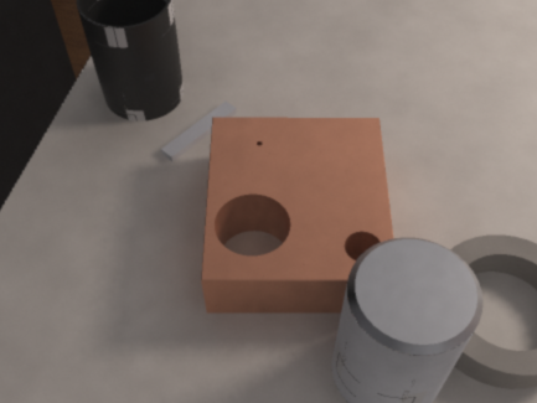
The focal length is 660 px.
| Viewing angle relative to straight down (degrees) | 38 degrees |
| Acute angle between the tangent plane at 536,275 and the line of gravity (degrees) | 0 degrees |
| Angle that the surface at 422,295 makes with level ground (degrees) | 0 degrees |
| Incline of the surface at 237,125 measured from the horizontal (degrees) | 0 degrees |
